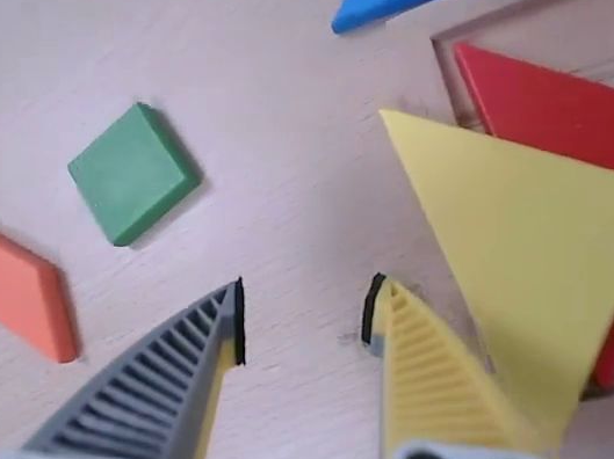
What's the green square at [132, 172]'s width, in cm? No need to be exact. Around 4 centimetres
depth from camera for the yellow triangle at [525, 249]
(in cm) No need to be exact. Around 14 centimetres
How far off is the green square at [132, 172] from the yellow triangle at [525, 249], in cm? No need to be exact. Around 12 centimetres
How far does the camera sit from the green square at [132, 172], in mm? Around 176 millimetres
